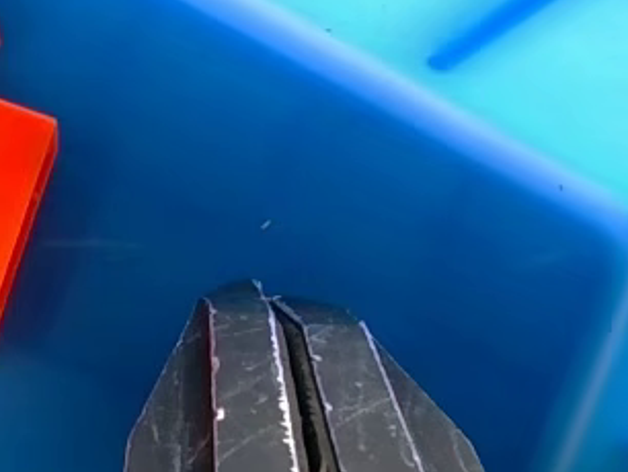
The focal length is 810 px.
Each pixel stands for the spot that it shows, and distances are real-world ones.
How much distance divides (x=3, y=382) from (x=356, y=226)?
0.192 feet

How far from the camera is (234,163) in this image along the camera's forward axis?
0.124 m

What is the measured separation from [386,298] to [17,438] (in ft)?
0.197

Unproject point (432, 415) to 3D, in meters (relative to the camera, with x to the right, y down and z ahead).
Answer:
(0.011, 0.017, 0.077)

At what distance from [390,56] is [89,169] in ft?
0.177

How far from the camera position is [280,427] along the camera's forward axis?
0.069m

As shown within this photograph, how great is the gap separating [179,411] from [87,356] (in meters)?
0.047

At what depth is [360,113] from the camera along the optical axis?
130 mm

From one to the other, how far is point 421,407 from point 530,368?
0.062 m

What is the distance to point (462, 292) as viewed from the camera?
13.2 centimetres

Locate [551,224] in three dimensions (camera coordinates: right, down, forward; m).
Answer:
(0.037, -0.002, 0.135)

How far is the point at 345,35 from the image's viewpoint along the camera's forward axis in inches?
5.42

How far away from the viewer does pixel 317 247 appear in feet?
0.414

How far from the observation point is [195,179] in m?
0.122

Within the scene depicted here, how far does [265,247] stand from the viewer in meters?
0.124

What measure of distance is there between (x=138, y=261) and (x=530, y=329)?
0.064 meters

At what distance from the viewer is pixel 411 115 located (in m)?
0.132

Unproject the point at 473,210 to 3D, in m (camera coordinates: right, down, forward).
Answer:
(0.025, -0.004, 0.133)
